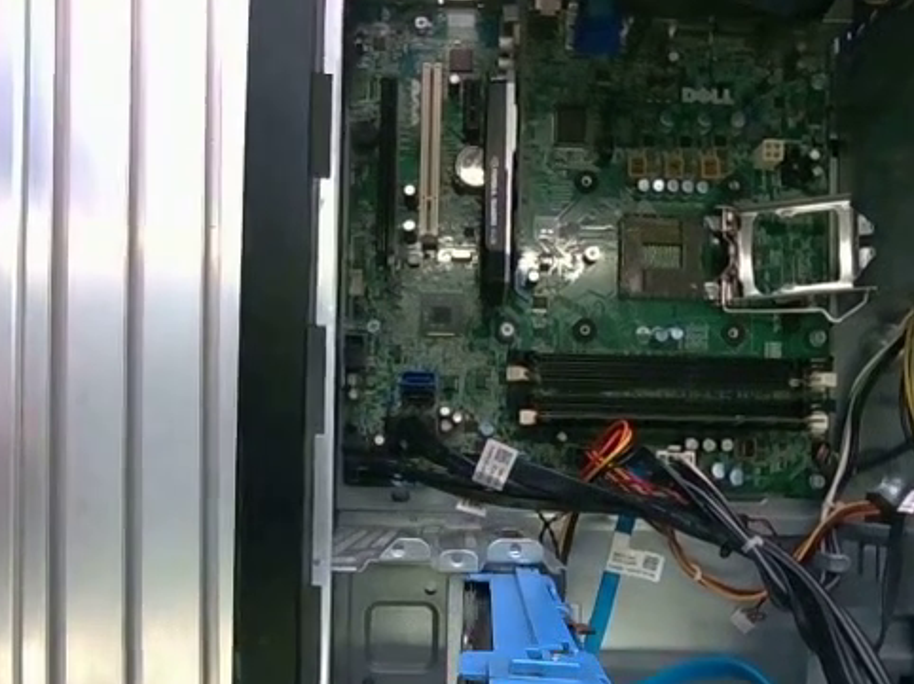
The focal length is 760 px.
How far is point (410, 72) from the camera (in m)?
0.375
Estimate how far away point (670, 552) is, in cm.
38.9
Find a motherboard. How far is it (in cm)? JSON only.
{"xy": [630, 228], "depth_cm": 37.5}
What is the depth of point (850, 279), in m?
0.352
